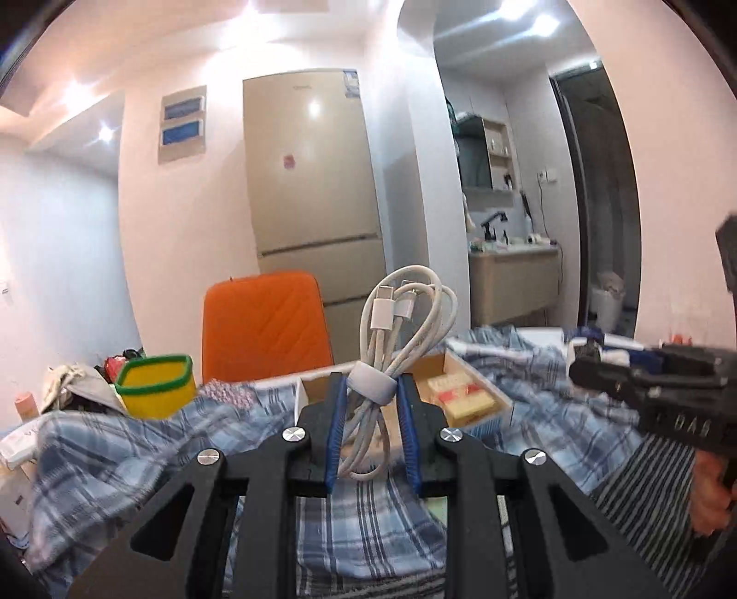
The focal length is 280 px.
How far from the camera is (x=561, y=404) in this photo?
0.302 meters

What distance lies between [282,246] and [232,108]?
3.532ft

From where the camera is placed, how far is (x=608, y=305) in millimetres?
1654

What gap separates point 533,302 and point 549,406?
155.3 centimetres

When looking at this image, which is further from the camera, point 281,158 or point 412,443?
point 281,158

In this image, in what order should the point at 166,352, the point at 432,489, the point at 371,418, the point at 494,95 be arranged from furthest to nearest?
1. the point at 494,95
2. the point at 166,352
3. the point at 371,418
4. the point at 432,489

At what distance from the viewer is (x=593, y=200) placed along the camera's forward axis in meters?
1.855

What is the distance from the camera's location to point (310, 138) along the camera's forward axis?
986 mm

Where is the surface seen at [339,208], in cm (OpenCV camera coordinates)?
(-11.1, -39.7, 108.7)

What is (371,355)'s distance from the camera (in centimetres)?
11.6

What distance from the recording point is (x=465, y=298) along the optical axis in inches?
56.66

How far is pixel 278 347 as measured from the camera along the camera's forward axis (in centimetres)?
68.3

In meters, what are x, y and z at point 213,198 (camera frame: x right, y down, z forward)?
(-0.865, -0.614, 1.344)

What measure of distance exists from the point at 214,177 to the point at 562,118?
7.735 feet

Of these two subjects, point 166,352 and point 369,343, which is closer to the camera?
point 369,343

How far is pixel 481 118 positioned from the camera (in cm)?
163.3

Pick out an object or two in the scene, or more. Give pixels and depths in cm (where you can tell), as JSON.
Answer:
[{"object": "charging cable", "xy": [373, 383]}, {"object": "orange chair", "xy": [265, 317], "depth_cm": 68.6}, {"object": "beige fridge", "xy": [313, 184], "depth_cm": 103.4}]

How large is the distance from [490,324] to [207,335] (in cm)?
142.5
